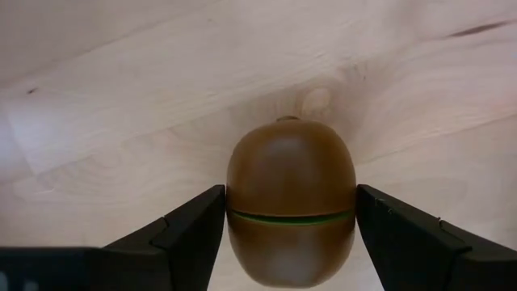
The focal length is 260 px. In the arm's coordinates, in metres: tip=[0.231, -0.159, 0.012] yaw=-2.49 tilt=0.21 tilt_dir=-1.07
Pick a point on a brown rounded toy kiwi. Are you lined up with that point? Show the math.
Brown rounded toy kiwi: pixel (292, 185)
Where the gripper would land: (285, 193)
Error right in the picture ≈ 0.000 m
Error up in the picture ≈ 0.010 m
Picture right, in the arm's axes = (cos(yaw), sin(yaw)) = (cos(-2.49), sin(-2.49)) = (-0.795, -0.606)
Picture up, in the arm's axes = (-sin(yaw), cos(yaw)) = (0.606, -0.795)
Move = error right × picture right + error up × picture up = 0.000 × (-0.795, -0.606) + 0.010 × (0.606, -0.795) = (0.006, -0.008) m
New position = tip + move = (0.231, -0.159) + (0.006, -0.008) = (0.237, -0.167) m
Distance to move = √(0.006² + (-0.008)²) = 0.010 m
Lined up (within 0.02 m)? 0.010 < 0.02, so yes
